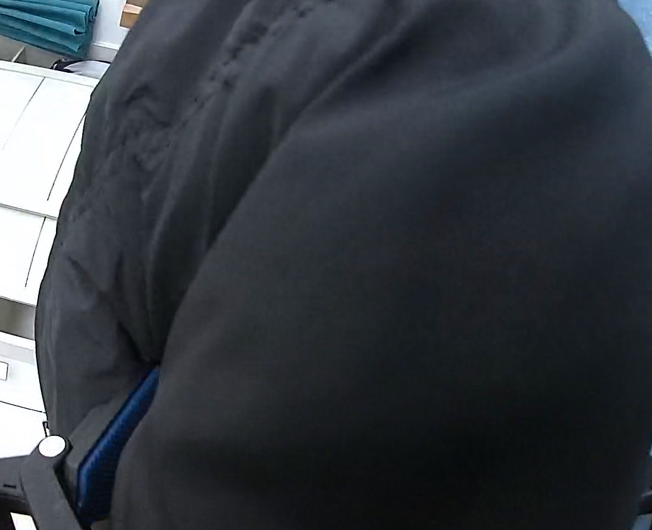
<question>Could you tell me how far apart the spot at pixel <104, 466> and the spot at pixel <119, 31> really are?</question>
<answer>6.6 ft.</answer>
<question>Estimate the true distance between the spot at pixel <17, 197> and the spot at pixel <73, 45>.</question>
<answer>2.6 ft.</answer>
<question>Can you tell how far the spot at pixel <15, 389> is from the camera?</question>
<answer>4.3 ft.</answer>
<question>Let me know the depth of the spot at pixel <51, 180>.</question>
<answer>3.8 ft.</answer>
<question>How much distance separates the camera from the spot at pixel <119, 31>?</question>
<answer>4.6 ft.</answer>
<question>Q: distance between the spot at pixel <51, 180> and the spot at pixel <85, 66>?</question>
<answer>2.5 ft.</answer>
